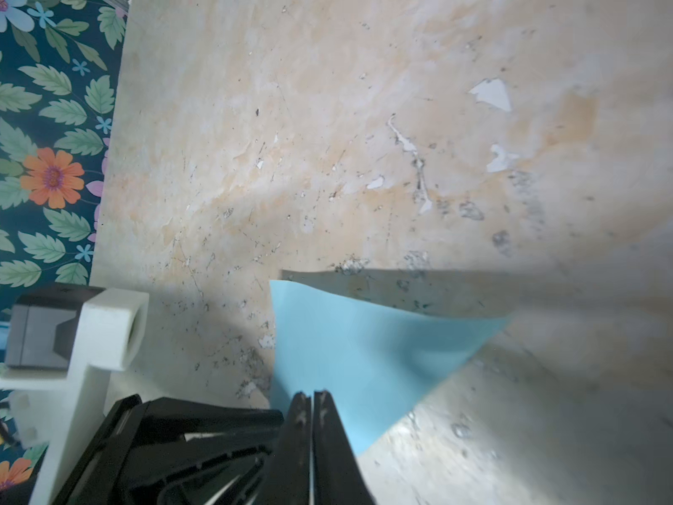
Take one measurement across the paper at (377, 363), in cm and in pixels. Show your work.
True size ≈ 7.2 cm
Edge pixels: (362, 451), (387, 306)
Size in the image = √((387 - 362)² + (451 - 306)²) = 147 px
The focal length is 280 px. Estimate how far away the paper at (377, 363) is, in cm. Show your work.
Depth = focal length · true size / size in the image = 280 · 7.2 / 147 = 13.7 cm
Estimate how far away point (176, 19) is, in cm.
40.9
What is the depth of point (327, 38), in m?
0.198
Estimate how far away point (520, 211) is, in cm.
11.5
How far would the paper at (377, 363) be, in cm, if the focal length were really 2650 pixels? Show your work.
Depth = focal length · true size / size in the image = 2650 · 7.2 / 147 = 129.8 cm
